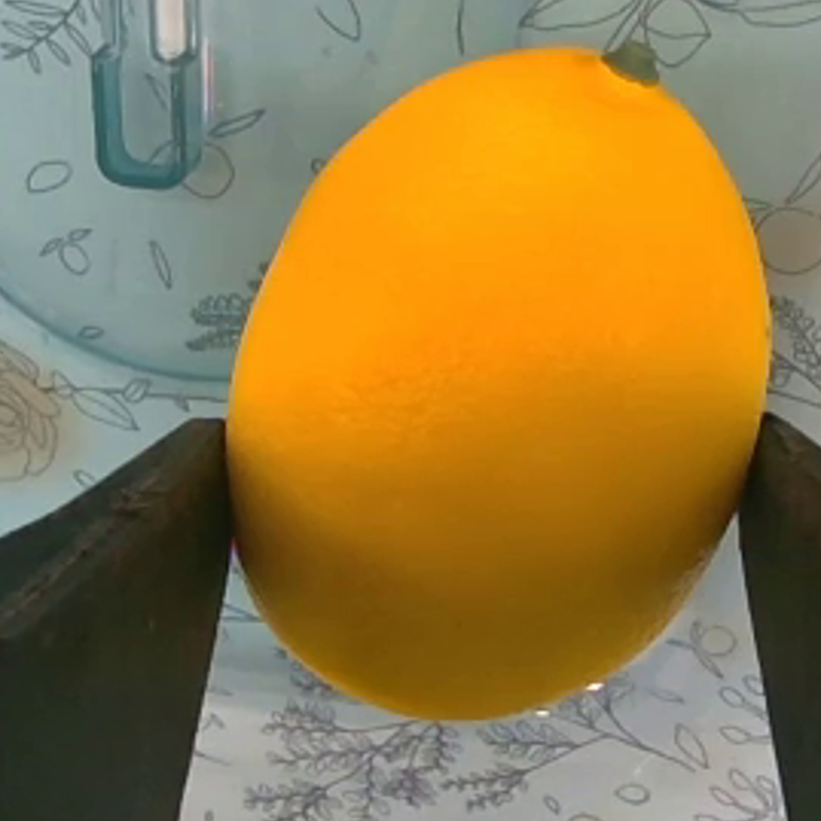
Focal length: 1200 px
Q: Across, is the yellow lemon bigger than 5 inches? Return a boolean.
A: False
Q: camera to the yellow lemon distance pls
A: Roughly 4.8 inches from the viewpoint.
